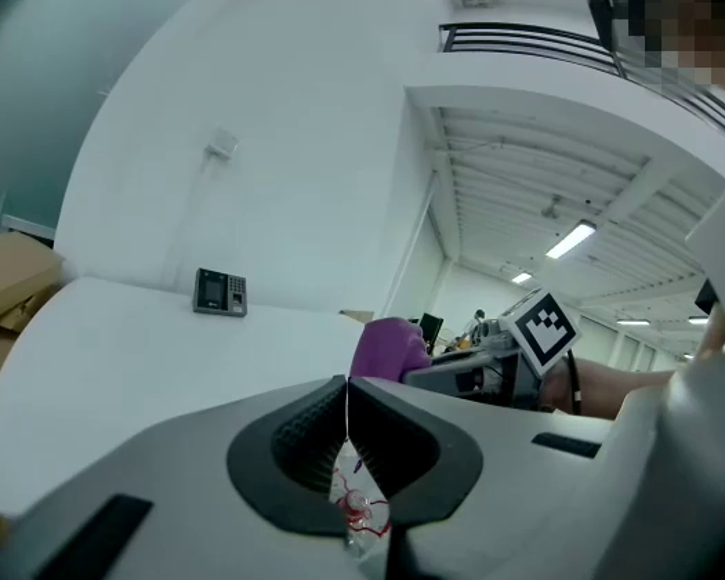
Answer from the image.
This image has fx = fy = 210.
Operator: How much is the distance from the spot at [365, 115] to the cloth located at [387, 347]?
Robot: 1.30 m.
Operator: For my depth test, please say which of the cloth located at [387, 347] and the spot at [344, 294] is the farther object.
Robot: The spot at [344, 294].
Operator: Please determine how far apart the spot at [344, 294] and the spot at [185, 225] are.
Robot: 1.10 m.
